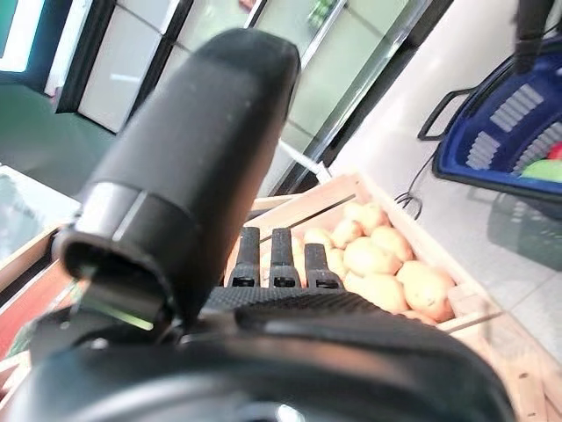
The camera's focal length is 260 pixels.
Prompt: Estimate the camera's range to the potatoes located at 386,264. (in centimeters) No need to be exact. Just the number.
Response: 41

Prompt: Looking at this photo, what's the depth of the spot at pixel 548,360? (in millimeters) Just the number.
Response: 203

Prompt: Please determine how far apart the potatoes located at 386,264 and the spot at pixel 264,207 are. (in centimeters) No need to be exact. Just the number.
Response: 35

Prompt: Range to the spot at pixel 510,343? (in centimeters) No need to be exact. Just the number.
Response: 23

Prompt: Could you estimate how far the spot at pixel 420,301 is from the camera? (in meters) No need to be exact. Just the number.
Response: 0.32

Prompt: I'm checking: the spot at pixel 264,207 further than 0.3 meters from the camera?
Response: yes

